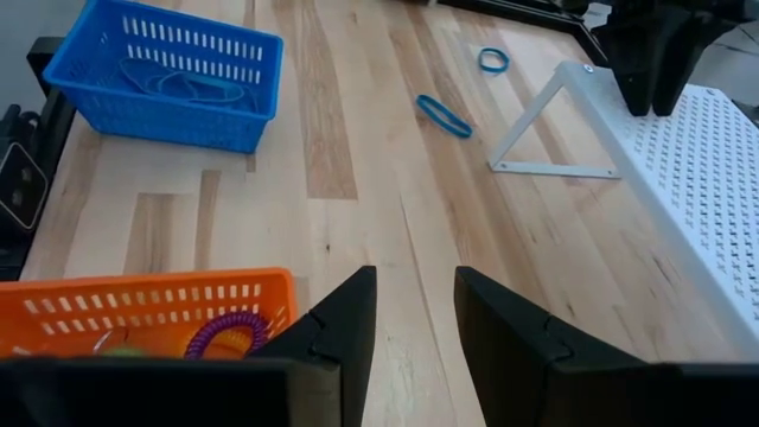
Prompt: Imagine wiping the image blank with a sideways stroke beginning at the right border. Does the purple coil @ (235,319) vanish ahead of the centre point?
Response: No

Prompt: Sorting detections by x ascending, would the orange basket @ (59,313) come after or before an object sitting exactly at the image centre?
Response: Before

